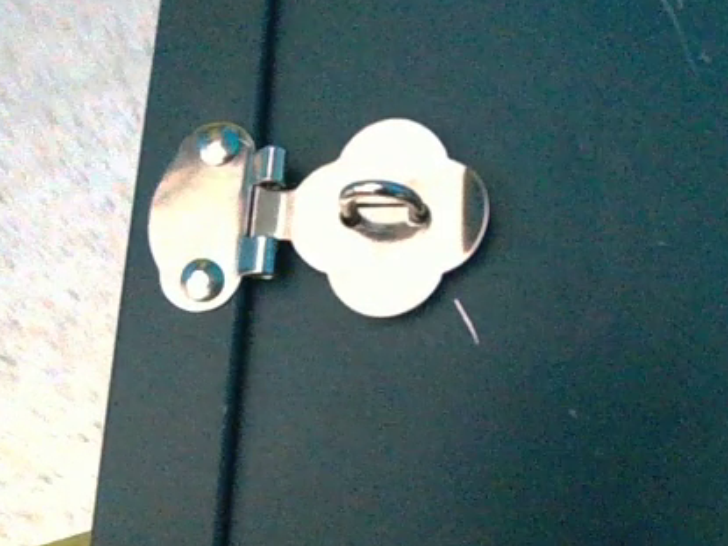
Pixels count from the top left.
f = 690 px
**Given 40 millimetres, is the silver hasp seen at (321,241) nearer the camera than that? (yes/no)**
no

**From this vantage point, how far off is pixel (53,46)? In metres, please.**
Maybe 0.296 metres.

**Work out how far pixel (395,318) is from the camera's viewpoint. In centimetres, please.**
Depth: 7.8 centimetres.

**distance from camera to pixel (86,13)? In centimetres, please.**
I'd estimate 29.4 centimetres.

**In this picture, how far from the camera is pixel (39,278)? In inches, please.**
Close to 10.5 inches.

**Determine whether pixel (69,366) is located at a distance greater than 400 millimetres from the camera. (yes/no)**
no

